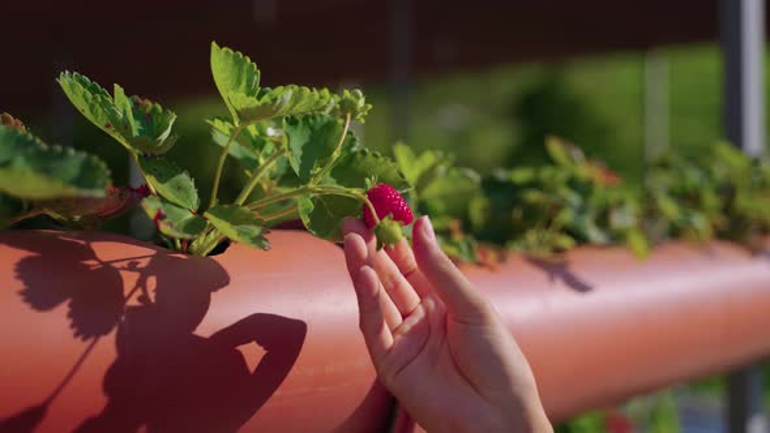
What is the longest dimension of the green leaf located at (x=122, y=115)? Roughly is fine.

6 cm

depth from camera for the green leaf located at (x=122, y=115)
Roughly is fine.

70 cm

